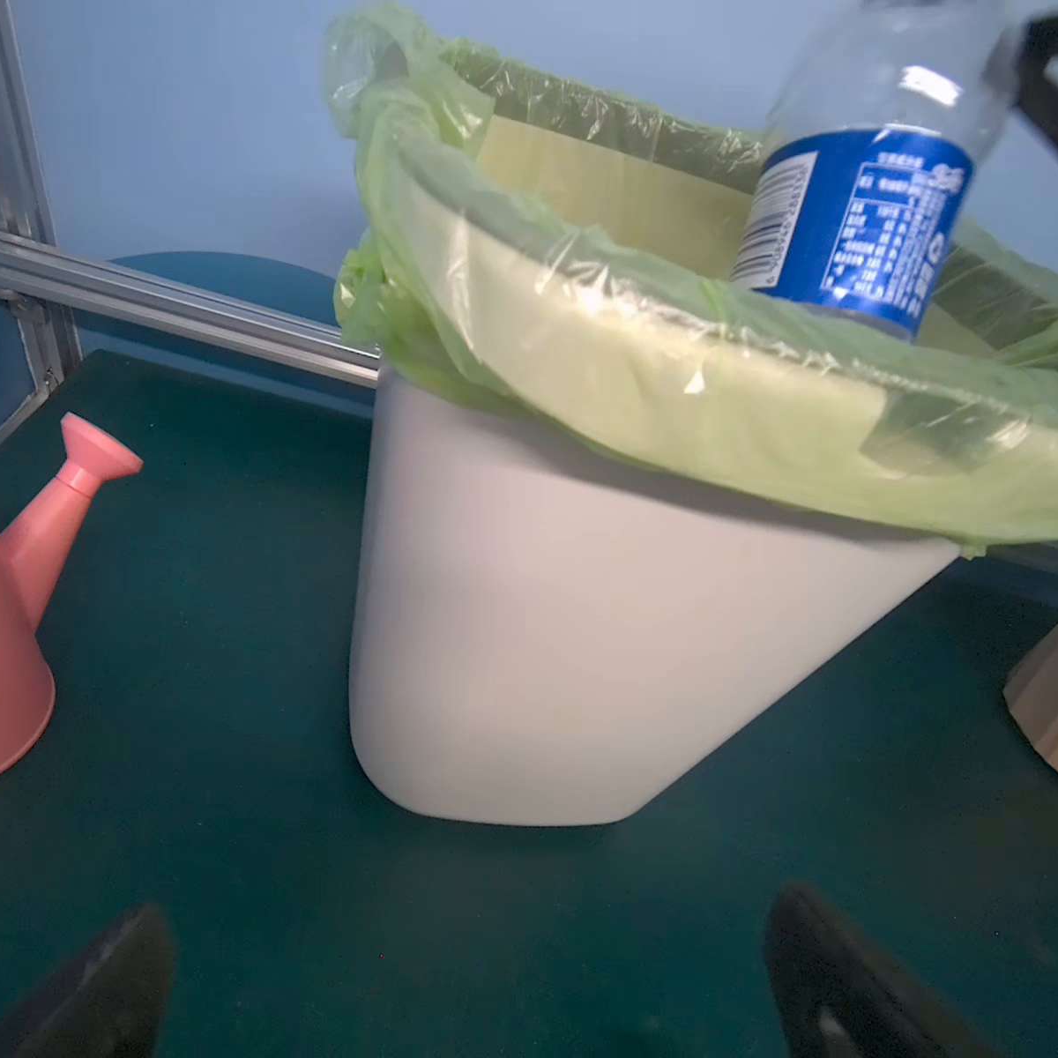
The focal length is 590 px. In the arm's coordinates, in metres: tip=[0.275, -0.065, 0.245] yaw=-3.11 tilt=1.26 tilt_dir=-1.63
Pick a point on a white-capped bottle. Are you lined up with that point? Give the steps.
White-capped bottle: at (895, 100)
Where the gripper would land if lowered vertically: below the picture
Offset right in the picture ≈ 0.095 m
Offset up in the picture ≈ 0.164 m
Picture right, in the arm's axes = (cos(yaw), sin(yaw)) = (cos(-3.11), sin(-3.11)) = (-1.000, -0.032)
Picture up, in the arm's axes = (-sin(yaw), cos(yaw)) = (0.032, -1.000)
Move = offset right × picture right + offset up × picture up = 0.095 × (-1.000, -0.032) + 0.164 × (0.032, -1.000) = (-0.090, -0.167) m
Goal = tip + move = (0.275, -0.065) + (-0.090, -0.167) = (0.185, -0.232) m
Length of the move = √((-0.090)² + (-0.167)²) = 0.190 m
Lined up (within 0.02 m)? 0.190 ≥ 0.02, so no
